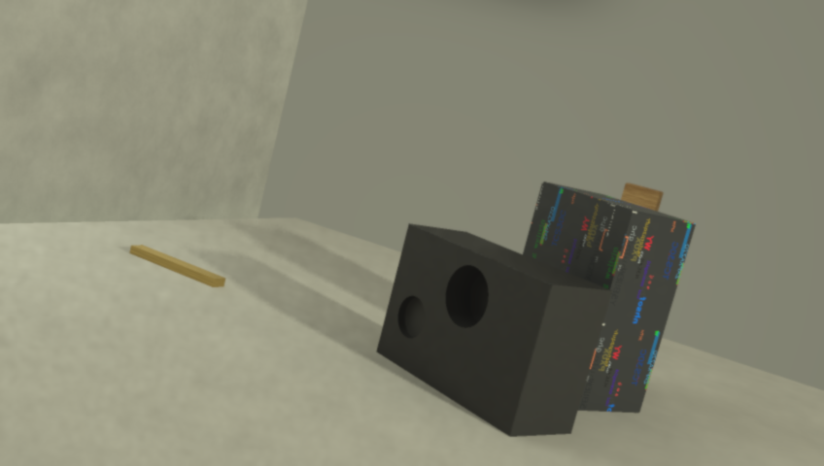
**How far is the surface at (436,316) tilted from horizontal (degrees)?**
90

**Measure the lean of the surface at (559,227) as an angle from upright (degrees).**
0

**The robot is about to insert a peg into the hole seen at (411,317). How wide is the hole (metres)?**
0.031

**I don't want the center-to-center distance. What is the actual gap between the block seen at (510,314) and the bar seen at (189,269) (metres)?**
0.162

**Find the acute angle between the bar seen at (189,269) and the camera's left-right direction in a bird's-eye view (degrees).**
29

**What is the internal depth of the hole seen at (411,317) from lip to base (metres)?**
0.007

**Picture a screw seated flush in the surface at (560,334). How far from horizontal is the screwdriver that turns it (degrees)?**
0

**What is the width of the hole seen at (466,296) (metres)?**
0.044

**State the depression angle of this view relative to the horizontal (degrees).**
8

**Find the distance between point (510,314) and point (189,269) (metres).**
0.316

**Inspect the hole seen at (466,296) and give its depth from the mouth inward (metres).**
0.024

